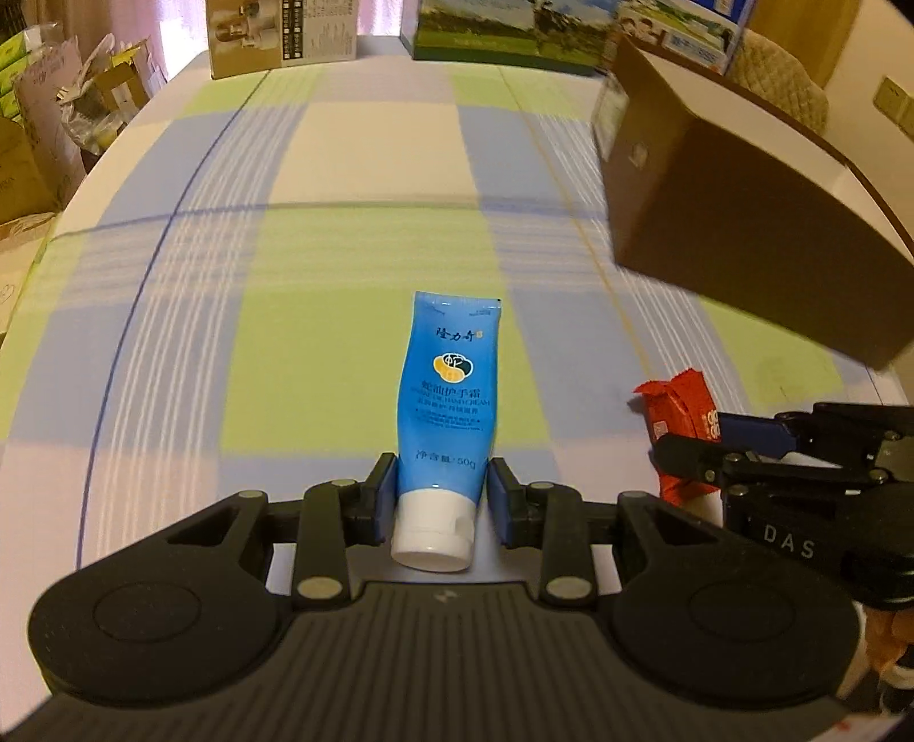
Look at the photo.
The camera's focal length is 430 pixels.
[request] To pick up the blue tube, how wide is it across?
[reply] ~1.4 in
[request] What's the camera's distance to the brown box at (728, 202)?
[reply] ~7.8 in
[request] What's the distance to the red snack packet from the camera position?
[reply] ~6.9 in
